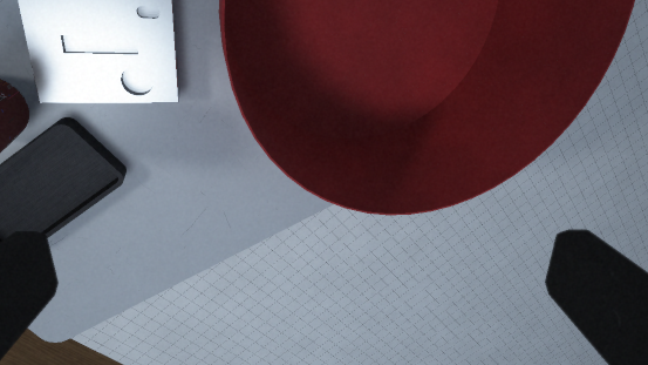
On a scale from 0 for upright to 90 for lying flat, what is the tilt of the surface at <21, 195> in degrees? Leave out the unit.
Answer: 90
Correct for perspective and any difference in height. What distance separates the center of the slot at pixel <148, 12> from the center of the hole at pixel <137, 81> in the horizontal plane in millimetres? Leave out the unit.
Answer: 52
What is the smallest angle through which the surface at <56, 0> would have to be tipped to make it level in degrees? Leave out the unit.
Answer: 0
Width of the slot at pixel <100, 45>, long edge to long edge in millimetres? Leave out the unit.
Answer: 13
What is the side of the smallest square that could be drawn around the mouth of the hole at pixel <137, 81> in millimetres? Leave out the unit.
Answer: 23
